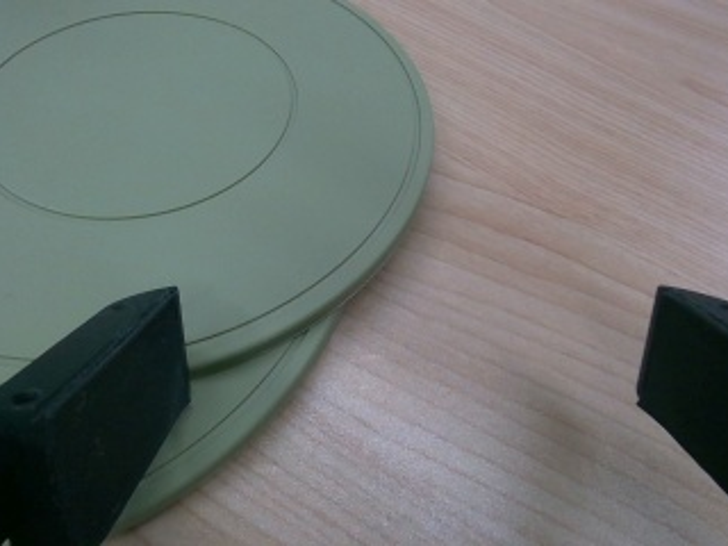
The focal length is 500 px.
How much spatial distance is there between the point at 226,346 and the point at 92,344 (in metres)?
0.026

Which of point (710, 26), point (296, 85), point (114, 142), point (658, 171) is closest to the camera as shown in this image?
point (114, 142)

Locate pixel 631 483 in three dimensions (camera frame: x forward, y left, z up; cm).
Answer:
(10.8, -5.9, -4.7)

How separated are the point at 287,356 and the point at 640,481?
0.272 feet

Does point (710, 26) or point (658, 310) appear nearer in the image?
point (658, 310)

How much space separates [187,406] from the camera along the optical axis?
89 millimetres

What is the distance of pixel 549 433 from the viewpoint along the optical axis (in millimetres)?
112

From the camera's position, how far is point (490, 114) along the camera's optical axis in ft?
0.545

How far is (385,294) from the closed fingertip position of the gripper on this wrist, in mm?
16

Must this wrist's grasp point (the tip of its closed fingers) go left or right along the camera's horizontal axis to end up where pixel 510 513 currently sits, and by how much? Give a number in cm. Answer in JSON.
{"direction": "right", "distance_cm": 2.1}

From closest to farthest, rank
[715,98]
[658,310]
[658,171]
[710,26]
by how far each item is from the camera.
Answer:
1. [658,310]
2. [658,171]
3. [715,98]
4. [710,26]

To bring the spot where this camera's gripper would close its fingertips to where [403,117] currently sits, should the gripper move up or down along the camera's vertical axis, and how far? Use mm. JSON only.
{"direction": "up", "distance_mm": 49}

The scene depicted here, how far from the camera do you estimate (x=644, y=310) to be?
0.429ft

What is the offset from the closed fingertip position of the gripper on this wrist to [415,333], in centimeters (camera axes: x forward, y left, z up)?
(1.0, -0.2, -0.9)

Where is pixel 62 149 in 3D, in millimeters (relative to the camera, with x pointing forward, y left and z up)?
(112, 68, 28)

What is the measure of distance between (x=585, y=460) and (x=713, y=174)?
111 millimetres

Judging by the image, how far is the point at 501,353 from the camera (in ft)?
0.398

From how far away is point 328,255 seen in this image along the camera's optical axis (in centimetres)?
10.2

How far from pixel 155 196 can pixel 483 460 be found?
0.091 meters

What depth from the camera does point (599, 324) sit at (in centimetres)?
12.8

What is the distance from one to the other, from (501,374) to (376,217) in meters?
0.049

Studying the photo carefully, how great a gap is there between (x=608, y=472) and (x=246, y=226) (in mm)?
96

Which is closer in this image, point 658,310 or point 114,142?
point 658,310

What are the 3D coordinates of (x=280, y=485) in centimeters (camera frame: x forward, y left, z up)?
(10.3, 1.7, -4.4)

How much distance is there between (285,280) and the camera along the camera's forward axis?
0.098m

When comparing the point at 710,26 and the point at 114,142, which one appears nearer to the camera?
the point at 114,142

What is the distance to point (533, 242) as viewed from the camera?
140 millimetres
